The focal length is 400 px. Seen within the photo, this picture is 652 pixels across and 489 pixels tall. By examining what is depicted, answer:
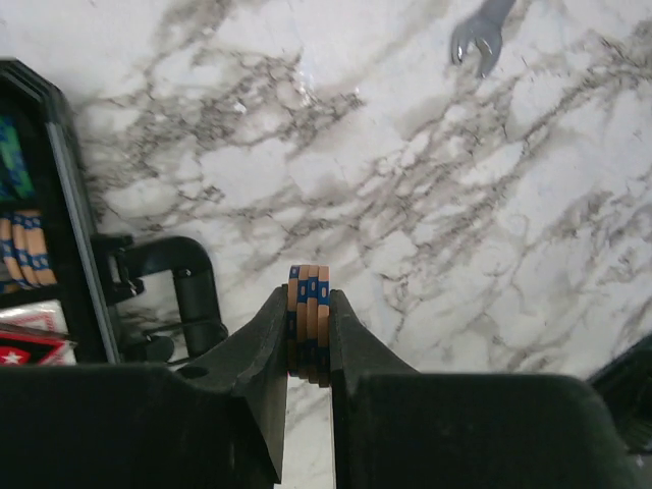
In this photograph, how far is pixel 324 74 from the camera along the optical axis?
274mm

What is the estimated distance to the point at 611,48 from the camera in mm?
378

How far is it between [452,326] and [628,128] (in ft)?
0.925

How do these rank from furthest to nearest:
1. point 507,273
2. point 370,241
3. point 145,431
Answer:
point 507,273, point 370,241, point 145,431

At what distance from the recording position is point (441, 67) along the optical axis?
309mm

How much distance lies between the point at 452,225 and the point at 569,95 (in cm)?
17.3

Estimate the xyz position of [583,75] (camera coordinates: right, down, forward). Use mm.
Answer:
(239, -163, 371)

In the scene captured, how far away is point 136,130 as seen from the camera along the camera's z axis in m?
0.236

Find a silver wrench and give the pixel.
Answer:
(479, 41)

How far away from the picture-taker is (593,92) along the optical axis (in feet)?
1.247

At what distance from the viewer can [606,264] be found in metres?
0.439

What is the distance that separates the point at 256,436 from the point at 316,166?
235 millimetres

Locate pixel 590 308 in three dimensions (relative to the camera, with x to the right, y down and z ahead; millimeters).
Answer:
(293, 66, 443)

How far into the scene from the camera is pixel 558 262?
16.02 inches

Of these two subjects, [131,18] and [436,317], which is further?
[436,317]

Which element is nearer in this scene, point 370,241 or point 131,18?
point 131,18

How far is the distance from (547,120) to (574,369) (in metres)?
0.282

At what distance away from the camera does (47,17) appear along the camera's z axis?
21.0 cm
